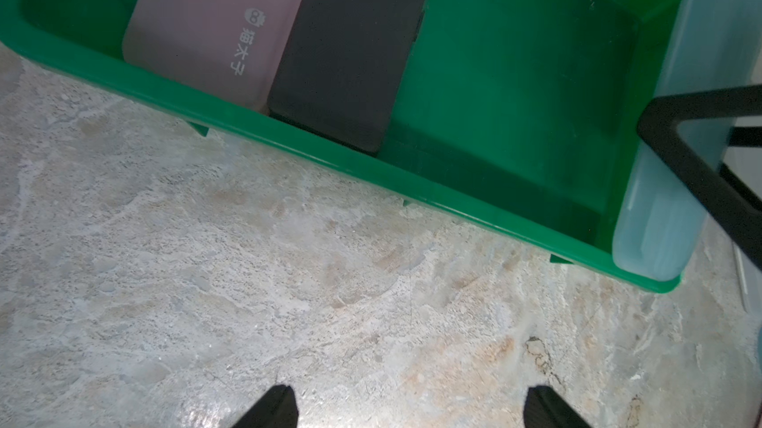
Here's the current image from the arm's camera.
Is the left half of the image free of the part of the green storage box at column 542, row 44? yes
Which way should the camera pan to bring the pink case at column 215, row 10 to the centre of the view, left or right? left
